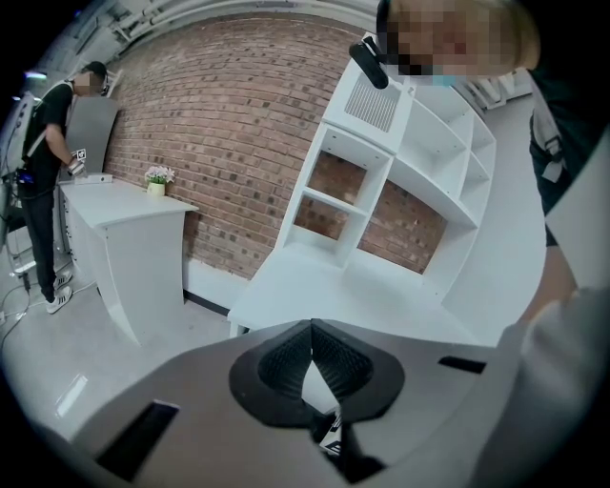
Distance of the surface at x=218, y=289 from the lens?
about 0.916 m
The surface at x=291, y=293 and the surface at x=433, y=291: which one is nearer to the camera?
the surface at x=291, y=293
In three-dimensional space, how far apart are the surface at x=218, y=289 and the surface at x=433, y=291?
about 1.461 m
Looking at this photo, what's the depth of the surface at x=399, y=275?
about 0.818 m
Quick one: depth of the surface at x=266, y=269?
about 0.384 m
